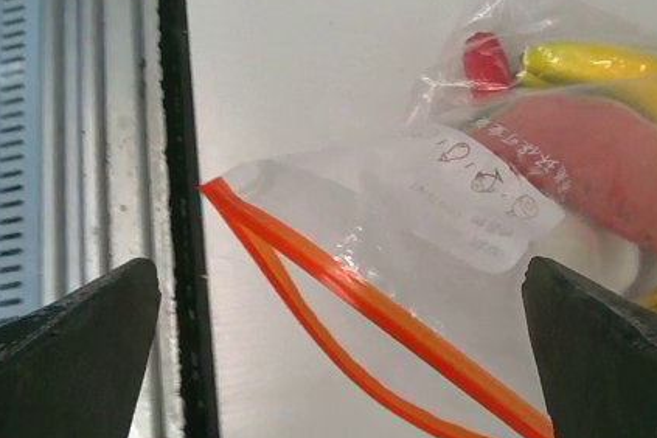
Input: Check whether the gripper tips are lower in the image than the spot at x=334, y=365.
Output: no
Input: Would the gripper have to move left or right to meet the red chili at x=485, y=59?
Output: right
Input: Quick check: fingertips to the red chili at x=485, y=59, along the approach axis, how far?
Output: 22 cm
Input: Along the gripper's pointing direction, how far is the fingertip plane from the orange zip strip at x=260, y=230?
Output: 8 cm
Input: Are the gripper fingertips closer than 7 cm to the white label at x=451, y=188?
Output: no
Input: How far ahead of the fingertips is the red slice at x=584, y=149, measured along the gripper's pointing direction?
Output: 14 cm
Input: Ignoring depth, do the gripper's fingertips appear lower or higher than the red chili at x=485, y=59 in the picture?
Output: lower
